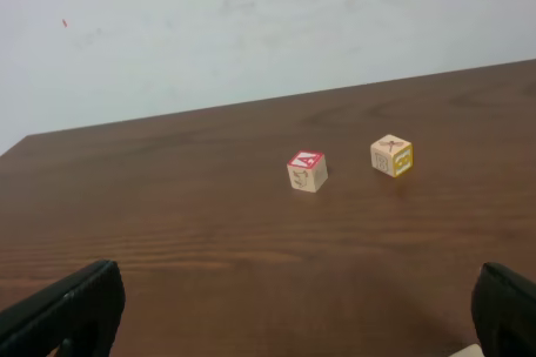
Operator: From the camera, how far is the block at pixel (392, 152)? I need it in inches. Leave out the unit.
Robot: 14.9
Operator: How wide should I open the fingers to get around the block at pixel (392, 152)? I need it in inches. Leave out the unit.
Robot: 1.8
